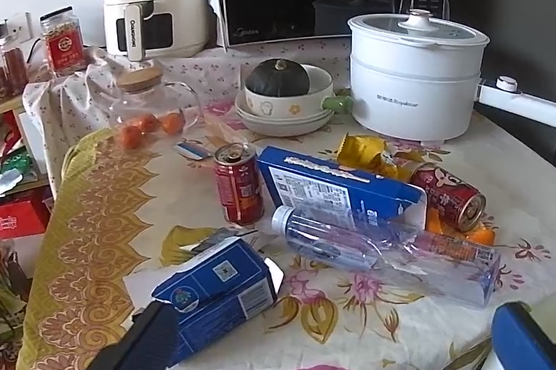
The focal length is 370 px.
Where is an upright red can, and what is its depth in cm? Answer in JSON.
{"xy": [238, 183], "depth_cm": 39.9}
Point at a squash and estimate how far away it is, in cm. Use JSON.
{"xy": [284, 92], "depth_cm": 56.8}
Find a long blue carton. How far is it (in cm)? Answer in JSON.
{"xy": [339, 189], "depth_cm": 36.3}
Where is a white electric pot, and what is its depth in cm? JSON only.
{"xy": [414, 80], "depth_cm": 51.5}
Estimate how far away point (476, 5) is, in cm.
81.5
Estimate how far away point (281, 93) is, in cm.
56.6
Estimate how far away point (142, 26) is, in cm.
59.2
